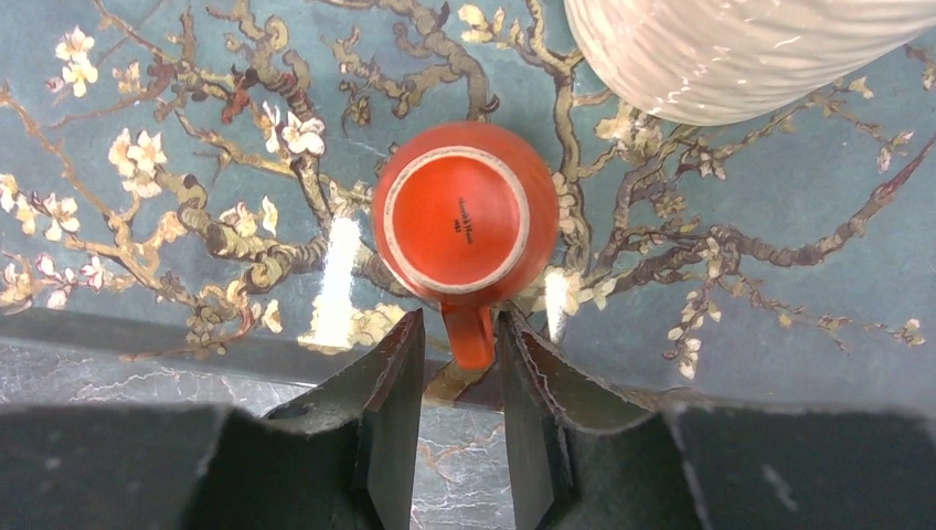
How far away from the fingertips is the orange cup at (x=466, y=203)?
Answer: about 4.4 cm
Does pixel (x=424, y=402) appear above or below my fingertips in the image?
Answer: below
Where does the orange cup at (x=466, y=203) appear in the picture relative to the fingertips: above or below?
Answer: above
